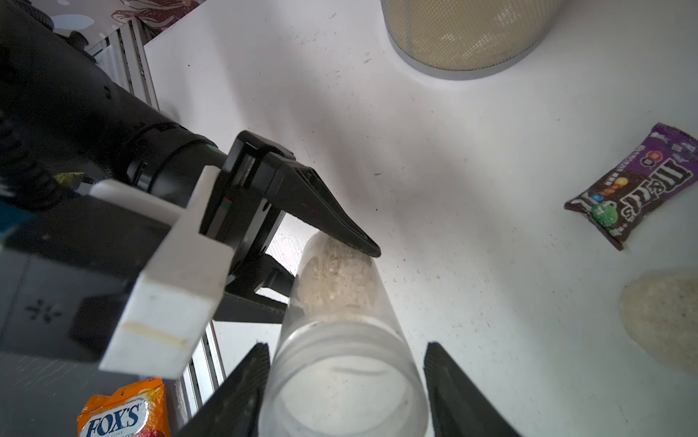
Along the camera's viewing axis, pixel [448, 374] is 7.6 centimeters out.
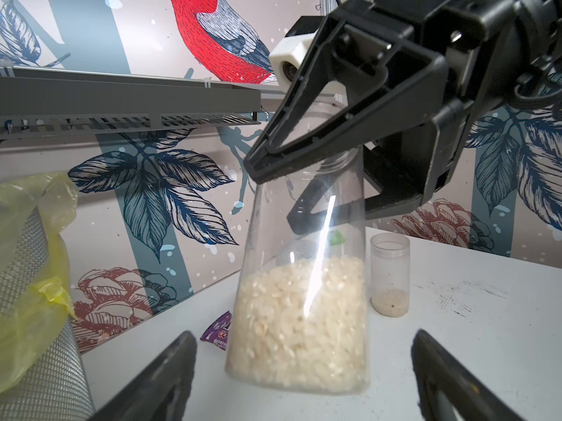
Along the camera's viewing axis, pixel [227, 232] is 64.4 centimeters out.
